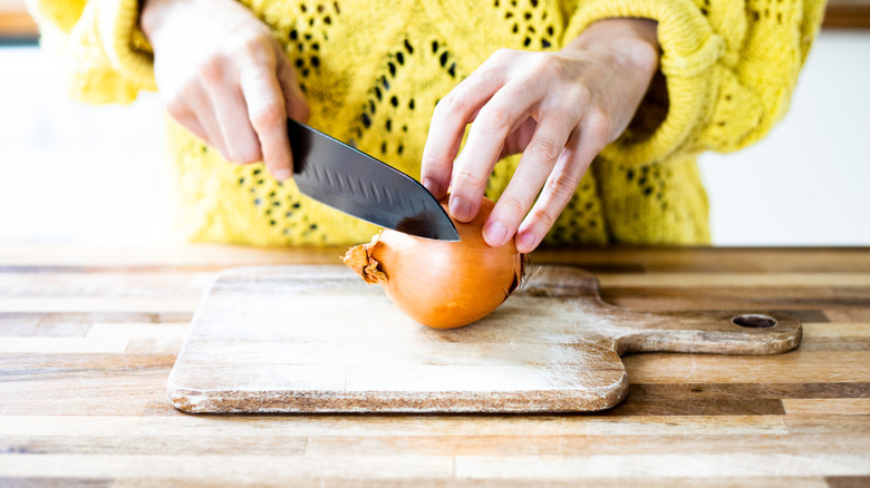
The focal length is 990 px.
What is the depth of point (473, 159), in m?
0.556
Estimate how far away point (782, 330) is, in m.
0.621
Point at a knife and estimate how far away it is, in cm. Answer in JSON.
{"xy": [365, 186], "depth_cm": 60.3}
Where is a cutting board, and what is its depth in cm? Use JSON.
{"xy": [426, 363], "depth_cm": 58.5}
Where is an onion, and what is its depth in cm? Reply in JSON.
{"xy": [442, 273], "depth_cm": 58.5}
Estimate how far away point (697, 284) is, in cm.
71.2
